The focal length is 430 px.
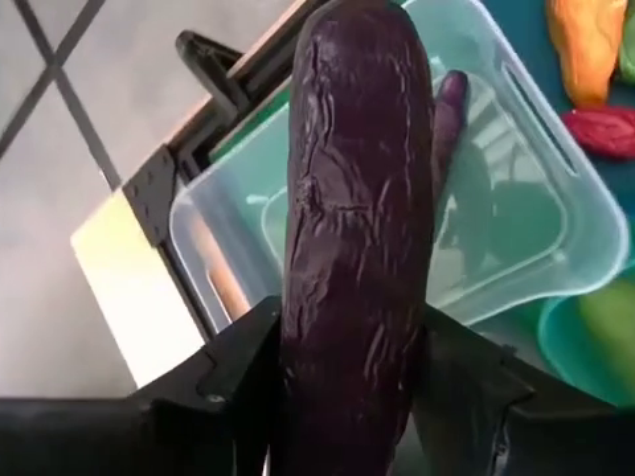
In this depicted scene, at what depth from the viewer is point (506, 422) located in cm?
5.7

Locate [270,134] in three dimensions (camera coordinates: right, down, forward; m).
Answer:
(-0.035, -0.076, 0.312)

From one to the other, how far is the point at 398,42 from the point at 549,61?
200mm

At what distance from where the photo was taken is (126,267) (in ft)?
1.346

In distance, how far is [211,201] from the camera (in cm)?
35.0

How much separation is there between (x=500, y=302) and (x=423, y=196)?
0.167 metres

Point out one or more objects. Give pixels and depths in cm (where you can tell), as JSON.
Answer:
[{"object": "eggplant", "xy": [356, 198], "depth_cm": 7.5}, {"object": "clear green basket", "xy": [539, 226]}]

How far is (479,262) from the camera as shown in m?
0.223

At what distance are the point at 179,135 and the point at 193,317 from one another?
0.507 feet

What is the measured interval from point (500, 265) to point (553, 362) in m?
0.060

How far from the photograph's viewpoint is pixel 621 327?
21.3 centimetres

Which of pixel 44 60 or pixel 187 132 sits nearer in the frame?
pixel 187 132

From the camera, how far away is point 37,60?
1.732m

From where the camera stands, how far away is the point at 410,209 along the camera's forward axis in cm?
7.6

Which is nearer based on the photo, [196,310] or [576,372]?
[576,372]

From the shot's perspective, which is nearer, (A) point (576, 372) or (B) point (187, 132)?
(A) point (576, 372)

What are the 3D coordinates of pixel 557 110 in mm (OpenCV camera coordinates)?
(128, -68, 231)

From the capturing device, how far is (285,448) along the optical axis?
7.9 centimetres
